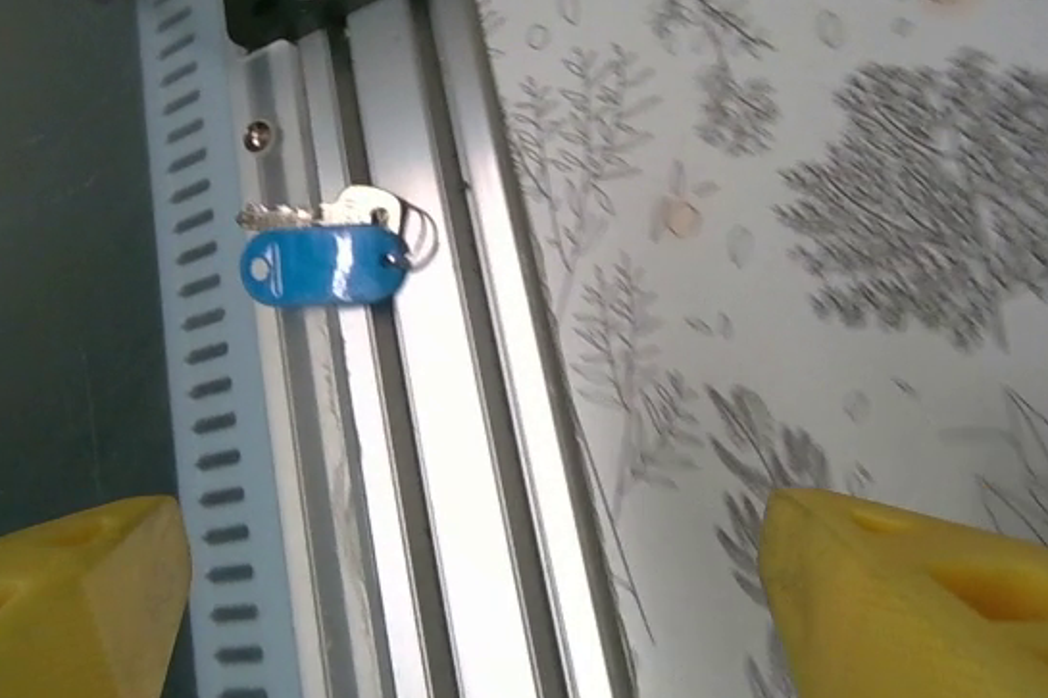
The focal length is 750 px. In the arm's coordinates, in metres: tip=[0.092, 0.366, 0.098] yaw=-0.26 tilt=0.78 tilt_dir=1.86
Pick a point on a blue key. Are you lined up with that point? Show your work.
Blue key: pixel (299, 266)
Spot straight below the gripper: (645, 467)
Offset right in the image ≈ -0.092 m
Offset up in the image ≈ 0.053 m
Image right, in the arm's axes = (cos(yaw), sin(yaw)) = (cos(-0.26), sin(-0.26)) = (0.966, -0.257)
Image up, in the arm's axes = (-sin(yaw), cos(yaw)) = (0.257, 0.966)
Move = offset right × image right + offset up × image up = -0.092 × (0.966, -0.257) + 0.053 × (0.257, 0.966) = (-0.075, 0.075) m
New position = tip + move = (0.092, 0.366) + (-0.075, 0.075) = (0.017, 0.441) m
Length of the move = √((-0.075)² + 0.075²) = 0.106 m
Lined up (within 0.02 m)? 0.106 ≥ 0.02, so no
